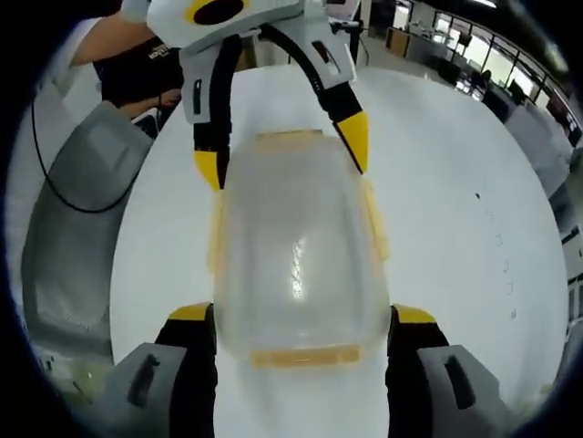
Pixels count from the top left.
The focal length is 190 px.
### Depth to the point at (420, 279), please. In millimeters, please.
169

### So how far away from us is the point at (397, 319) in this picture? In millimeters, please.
80

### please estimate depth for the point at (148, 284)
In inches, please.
6.8

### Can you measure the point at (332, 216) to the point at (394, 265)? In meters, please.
0.103

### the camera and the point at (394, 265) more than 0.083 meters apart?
yes

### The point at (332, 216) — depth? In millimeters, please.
128

